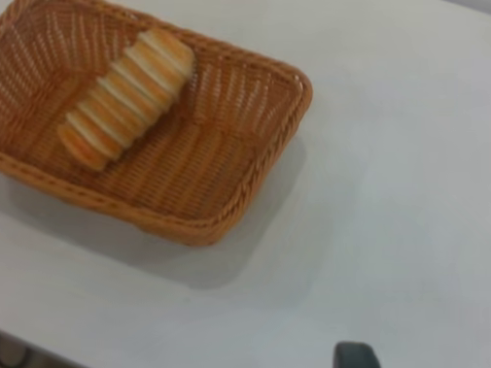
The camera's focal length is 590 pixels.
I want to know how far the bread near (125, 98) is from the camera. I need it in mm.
Approximately 524 mm
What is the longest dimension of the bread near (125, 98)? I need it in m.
Approximately 0.141 m
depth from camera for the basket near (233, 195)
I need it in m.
Approximately 0.444 m
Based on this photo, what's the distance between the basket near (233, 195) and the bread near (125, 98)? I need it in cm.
Approximately 15.6 cm
